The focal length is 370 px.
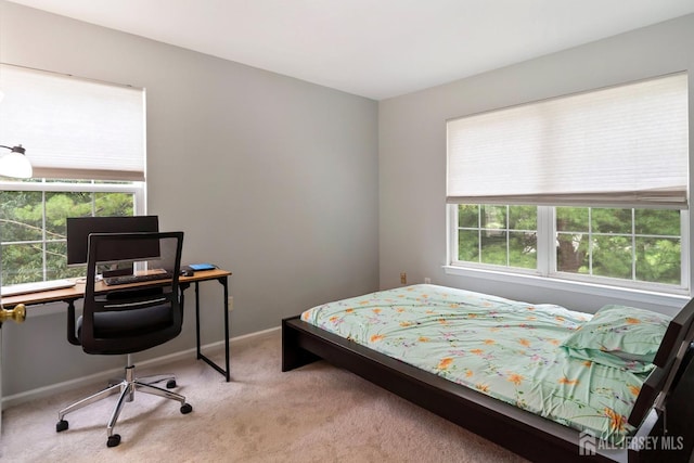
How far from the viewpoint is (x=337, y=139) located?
4.09m

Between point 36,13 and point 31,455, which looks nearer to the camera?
point 31,455

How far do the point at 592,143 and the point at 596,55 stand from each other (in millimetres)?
671

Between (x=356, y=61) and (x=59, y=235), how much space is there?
266 cm

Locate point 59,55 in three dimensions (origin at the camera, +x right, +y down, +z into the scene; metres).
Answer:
(-1.92, -1.17, 2.47)

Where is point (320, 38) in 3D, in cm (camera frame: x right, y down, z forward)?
(-20, -147, 281)

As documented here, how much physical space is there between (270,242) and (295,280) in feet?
1.62

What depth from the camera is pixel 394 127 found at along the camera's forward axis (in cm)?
433

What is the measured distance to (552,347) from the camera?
2021 mm

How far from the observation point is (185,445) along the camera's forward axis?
1932 mm

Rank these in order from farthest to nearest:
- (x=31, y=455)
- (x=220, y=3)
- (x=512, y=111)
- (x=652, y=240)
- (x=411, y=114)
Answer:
(x=411, y=114), (x=512, y=111), (x=652, y=240), (x=220, y=3), (x=31, y=455)

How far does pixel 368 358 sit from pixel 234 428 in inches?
33.1

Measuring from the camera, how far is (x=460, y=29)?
2.69m

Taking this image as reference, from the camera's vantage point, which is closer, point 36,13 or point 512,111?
point 36,13

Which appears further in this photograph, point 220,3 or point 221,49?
point 221,49

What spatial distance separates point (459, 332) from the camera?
2.29 meters

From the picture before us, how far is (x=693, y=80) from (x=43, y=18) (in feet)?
14.2

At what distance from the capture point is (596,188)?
290 cm

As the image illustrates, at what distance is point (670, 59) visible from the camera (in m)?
2.57

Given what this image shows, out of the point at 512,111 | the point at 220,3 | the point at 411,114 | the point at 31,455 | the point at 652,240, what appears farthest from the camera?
the point at 411,114

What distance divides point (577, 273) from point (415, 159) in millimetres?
1931

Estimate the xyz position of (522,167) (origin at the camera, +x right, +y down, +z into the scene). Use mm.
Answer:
(1573, -575, 3324)

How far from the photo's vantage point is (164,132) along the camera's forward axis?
290 centimetres
